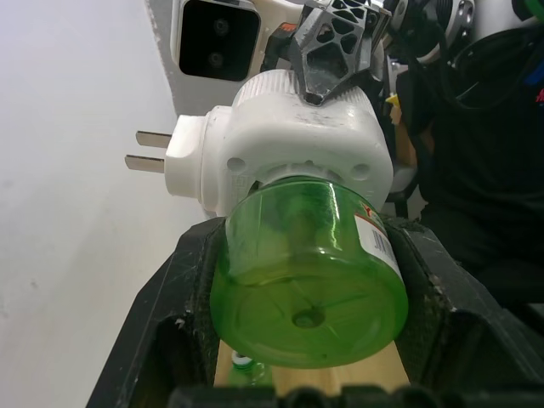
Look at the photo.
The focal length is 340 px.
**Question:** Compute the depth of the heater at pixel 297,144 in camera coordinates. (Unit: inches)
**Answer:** Approximately 3.6 in

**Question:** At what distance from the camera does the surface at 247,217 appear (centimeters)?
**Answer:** Approximately 8.0 cm

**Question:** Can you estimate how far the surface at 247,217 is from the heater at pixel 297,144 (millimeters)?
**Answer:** Approximately 27 mm

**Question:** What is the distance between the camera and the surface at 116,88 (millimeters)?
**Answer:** Approximately 412 mm

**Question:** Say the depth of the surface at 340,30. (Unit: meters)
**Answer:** Approximately 0.112 m

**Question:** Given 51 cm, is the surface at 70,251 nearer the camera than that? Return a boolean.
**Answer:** True

